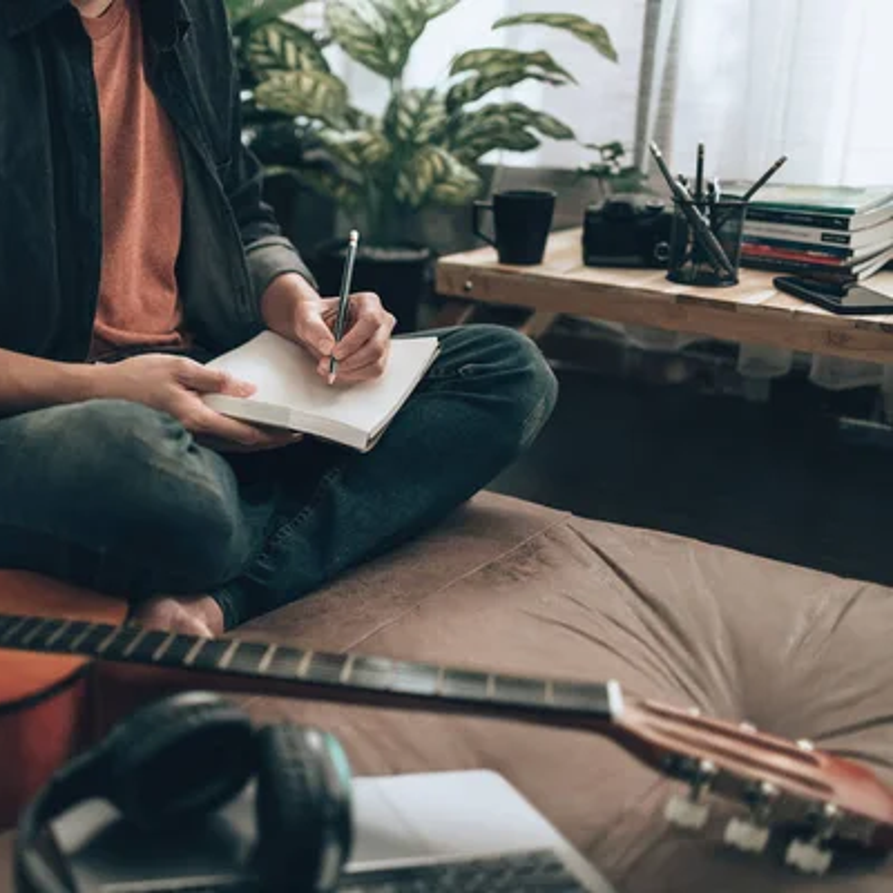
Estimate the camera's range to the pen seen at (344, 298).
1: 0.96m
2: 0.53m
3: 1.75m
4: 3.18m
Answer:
3
